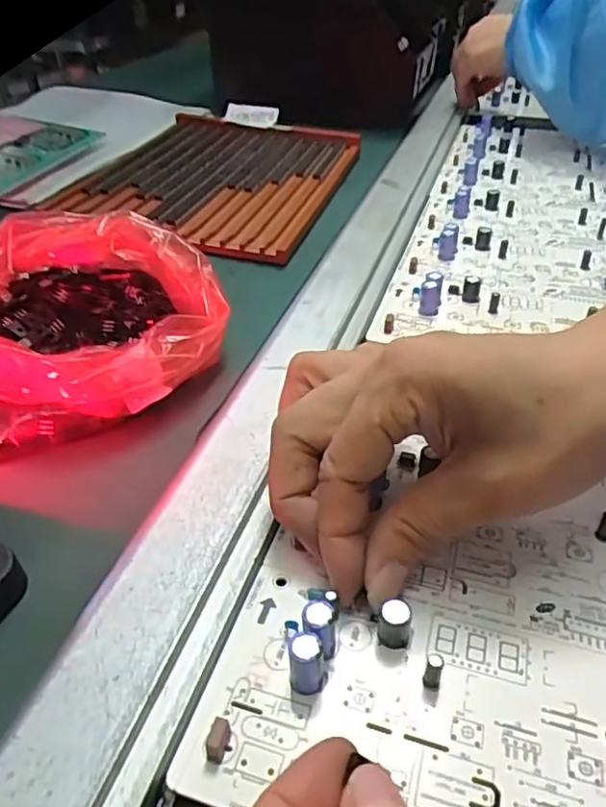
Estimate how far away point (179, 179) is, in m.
0.50
